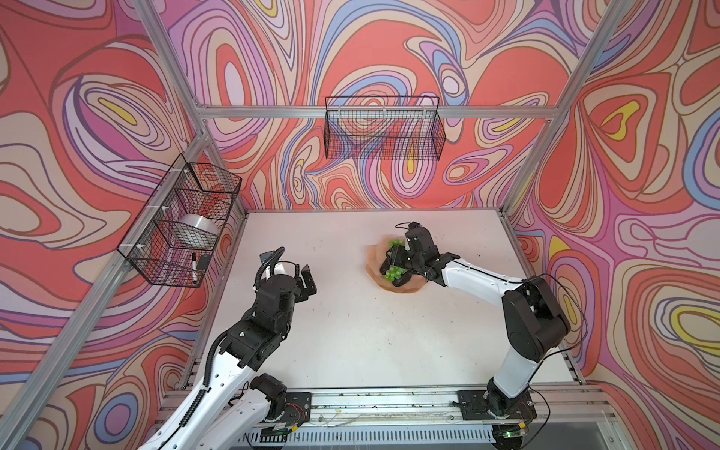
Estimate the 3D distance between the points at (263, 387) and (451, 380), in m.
0.51
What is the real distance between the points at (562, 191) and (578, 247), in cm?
19.7
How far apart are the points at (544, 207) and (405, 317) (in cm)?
66.2
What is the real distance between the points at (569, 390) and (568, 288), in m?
0.30
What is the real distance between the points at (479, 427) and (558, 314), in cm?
43.1
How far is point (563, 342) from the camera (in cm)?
91.7
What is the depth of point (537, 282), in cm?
50.9
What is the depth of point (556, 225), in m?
0.95
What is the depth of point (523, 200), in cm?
115.9
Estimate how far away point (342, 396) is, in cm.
77.9
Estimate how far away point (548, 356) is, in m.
0.53
